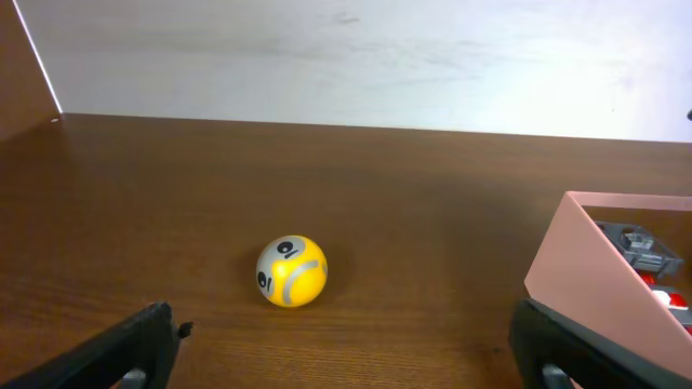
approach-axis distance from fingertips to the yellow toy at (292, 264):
152mm
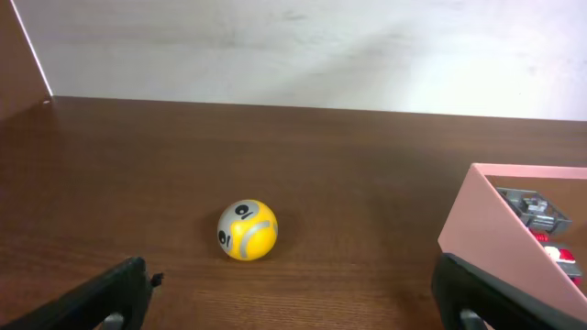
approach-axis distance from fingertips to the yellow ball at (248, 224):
152mm
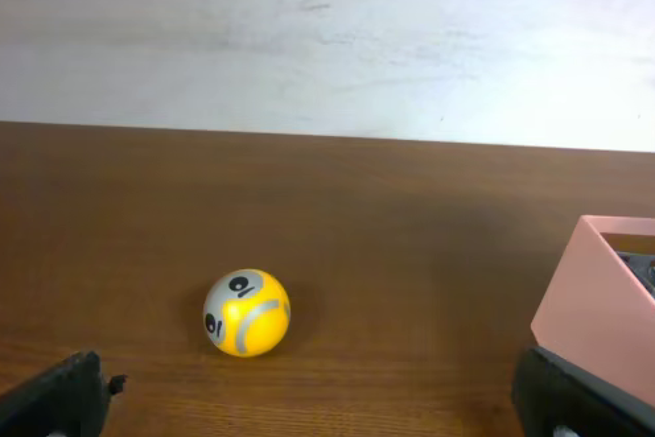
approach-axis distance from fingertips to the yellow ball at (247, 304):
151mm
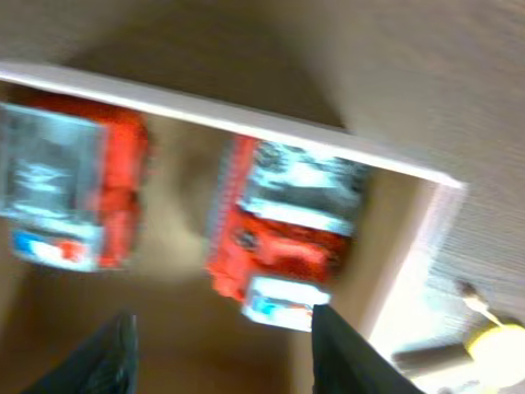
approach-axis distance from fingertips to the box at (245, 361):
123mm
